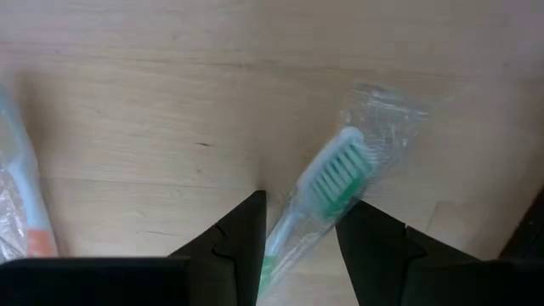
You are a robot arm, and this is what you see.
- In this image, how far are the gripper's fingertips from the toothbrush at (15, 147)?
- 3.8 in
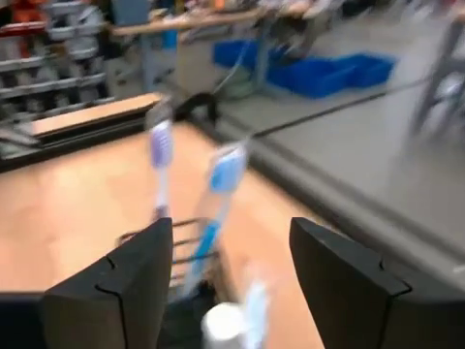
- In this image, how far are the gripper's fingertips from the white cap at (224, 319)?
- 4.1 in
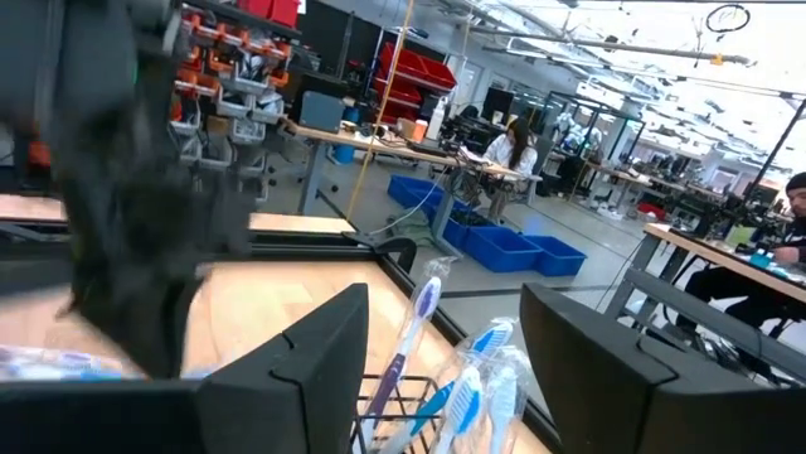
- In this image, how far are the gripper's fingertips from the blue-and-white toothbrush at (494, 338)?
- 6.8 in
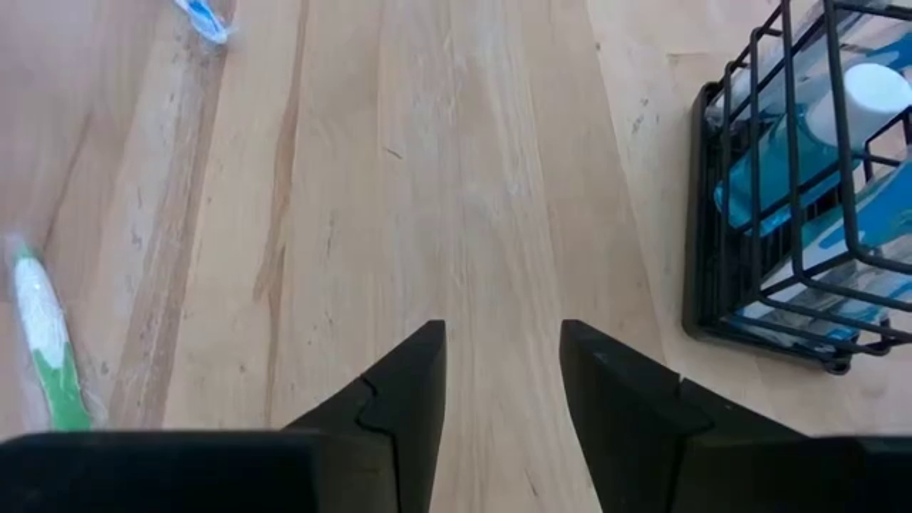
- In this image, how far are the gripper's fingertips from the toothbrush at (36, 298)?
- 9.2 in
